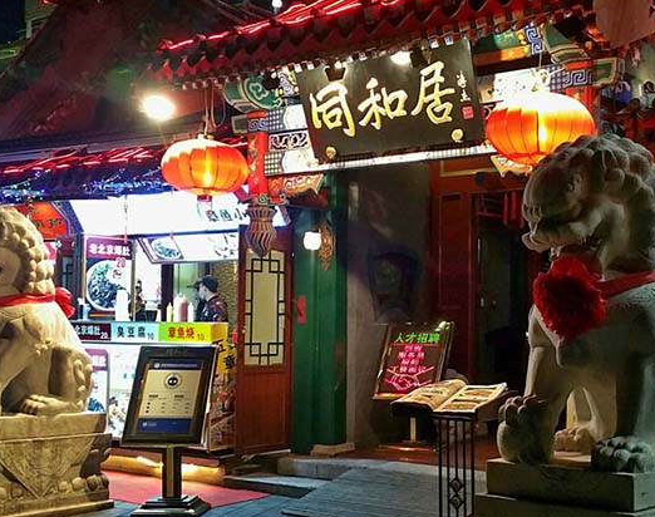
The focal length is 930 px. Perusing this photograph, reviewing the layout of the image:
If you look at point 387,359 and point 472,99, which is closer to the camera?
point 472,99

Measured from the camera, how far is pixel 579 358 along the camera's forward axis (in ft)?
15.8

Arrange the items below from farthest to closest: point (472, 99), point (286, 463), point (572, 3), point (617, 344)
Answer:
point (286, 463) → point (472, 99) → point (572, 3) → point (617, 344)

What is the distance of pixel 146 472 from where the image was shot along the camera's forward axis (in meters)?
10.4

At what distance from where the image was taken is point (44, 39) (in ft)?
47.5

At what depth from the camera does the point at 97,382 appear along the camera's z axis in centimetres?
1104

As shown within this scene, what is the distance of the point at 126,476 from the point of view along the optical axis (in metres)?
10.4

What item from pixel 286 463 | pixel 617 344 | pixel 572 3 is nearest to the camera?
pixel 617 344

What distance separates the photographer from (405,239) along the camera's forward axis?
469 inches

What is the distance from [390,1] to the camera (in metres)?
7.71

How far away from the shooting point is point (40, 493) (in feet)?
26.0

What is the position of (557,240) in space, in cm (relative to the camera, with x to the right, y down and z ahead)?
(119, -9, 487)

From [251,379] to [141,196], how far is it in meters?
3.31

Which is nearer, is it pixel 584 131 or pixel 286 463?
pixel 584 131

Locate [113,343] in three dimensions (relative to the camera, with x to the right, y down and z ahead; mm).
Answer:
(-2566, 1016, 11001)

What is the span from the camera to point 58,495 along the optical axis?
8.06 metres

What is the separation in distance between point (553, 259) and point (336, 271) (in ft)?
18.0

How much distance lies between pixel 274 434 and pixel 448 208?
12.9 ft

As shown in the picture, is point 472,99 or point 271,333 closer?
point 472,99

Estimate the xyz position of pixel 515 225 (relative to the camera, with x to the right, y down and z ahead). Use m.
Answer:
(2.58, -0.46, 12.90)

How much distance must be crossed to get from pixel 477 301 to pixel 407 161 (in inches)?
145

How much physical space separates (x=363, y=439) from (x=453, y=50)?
4.76m

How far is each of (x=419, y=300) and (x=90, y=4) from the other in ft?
22.5
